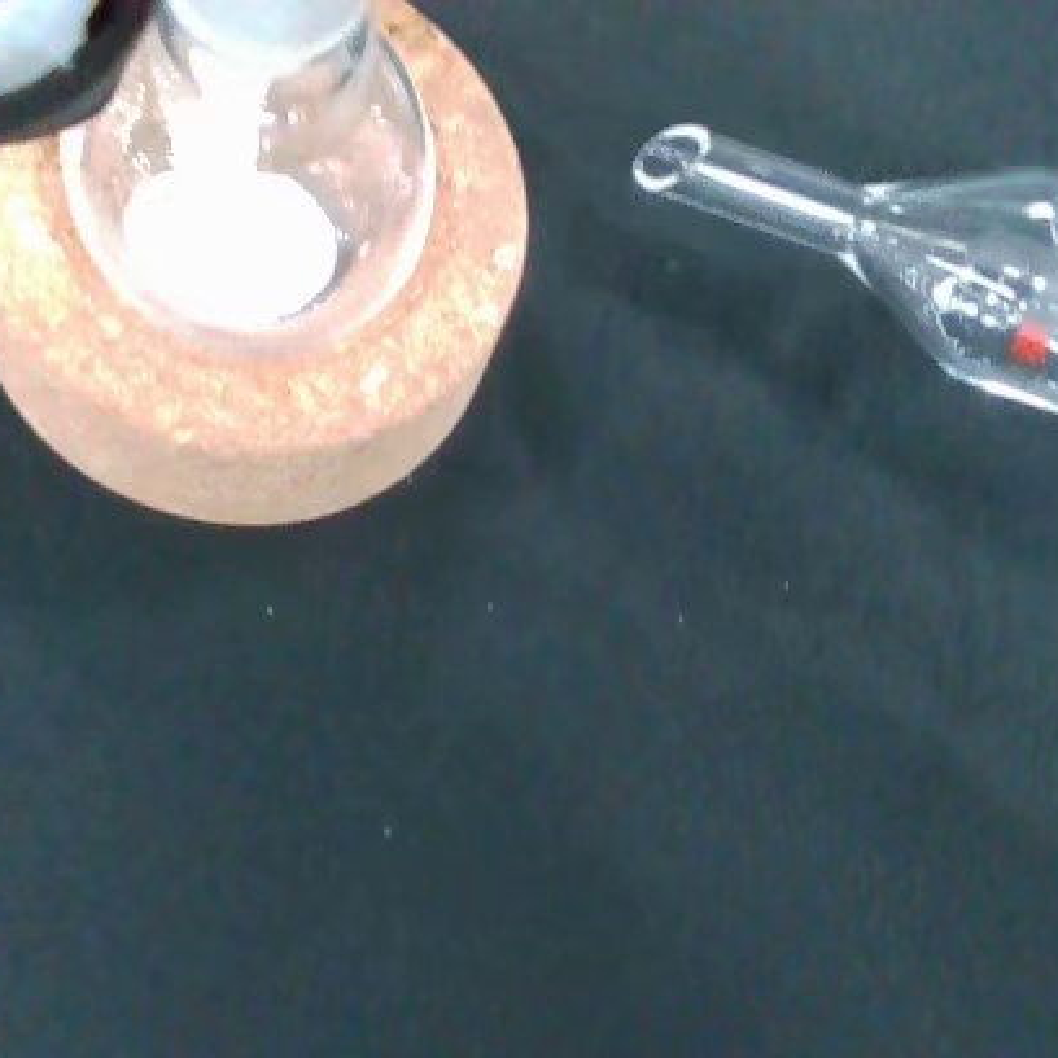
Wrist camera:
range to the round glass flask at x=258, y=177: 20.7 cm
